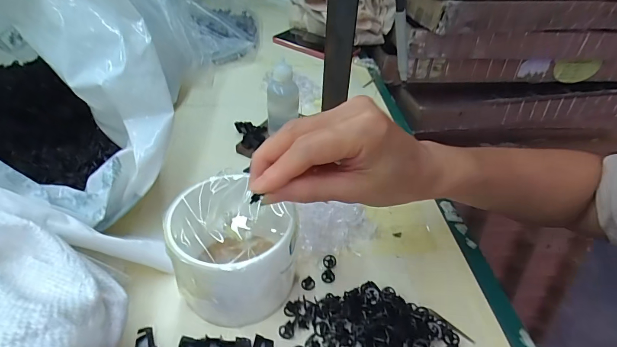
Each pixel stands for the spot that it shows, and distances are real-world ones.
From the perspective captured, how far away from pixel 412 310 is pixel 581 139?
0.775 metres

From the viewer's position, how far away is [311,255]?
0.290 meters

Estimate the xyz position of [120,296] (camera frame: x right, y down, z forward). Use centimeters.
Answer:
(-11.4, 7.5, 20.8)

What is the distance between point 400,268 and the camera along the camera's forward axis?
0.291 m

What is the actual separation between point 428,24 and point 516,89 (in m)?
0.255

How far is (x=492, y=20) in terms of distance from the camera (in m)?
0.566

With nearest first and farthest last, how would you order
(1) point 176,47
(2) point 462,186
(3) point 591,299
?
(2) point 462,186, (1) point 176,47, (3) point 591,299

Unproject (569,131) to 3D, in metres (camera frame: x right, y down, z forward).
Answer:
(0.579, -0.093, 0.761)

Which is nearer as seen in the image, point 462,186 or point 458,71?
point 462,186

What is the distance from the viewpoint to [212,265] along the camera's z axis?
20.2cm

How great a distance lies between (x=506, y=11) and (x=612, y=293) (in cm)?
107.0

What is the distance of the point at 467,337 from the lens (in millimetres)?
247

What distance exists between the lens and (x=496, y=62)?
2.088ft

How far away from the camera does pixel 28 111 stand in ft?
1.217

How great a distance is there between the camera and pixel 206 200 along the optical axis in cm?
24.4

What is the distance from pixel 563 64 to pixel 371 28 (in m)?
0.384

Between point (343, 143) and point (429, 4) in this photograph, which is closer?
point (343, 143)

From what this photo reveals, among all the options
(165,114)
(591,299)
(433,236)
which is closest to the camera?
(165,114)

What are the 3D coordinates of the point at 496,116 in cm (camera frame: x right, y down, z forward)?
(35.0, -10.7, 63.9)

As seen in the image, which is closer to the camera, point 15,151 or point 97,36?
point 97,36

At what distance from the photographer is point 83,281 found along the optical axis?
0.610ft

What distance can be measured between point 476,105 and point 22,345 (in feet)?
2.170

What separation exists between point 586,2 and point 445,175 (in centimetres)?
59.4
